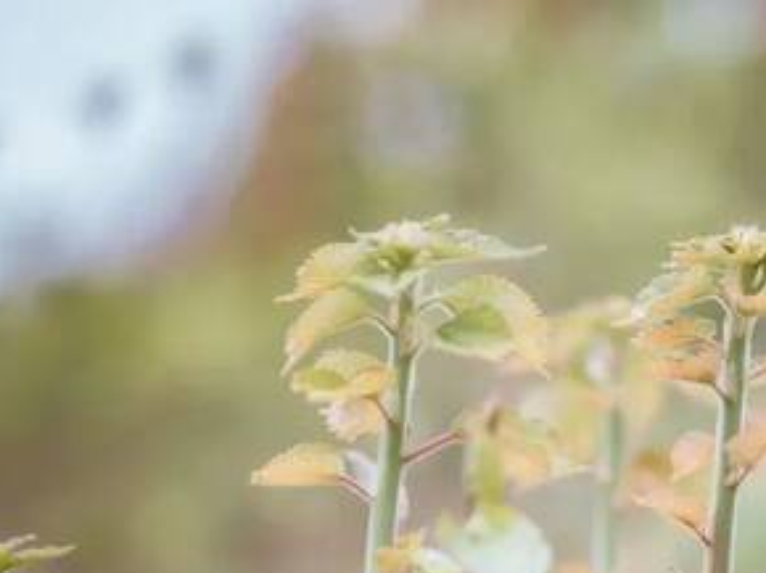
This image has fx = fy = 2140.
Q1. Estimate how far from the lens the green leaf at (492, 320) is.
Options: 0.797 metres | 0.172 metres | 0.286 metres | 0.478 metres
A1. 0.797 metres

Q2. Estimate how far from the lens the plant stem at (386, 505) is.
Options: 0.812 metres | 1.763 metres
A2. 0.812 metres

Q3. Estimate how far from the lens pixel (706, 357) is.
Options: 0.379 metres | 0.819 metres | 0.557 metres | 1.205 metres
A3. 0.819 metres

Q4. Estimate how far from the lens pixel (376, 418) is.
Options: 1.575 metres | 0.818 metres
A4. 0.818 metres

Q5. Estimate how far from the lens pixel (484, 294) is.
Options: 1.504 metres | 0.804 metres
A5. 0.804 metres

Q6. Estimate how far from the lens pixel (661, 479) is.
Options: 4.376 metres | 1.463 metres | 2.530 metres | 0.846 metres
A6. 0.846 metres

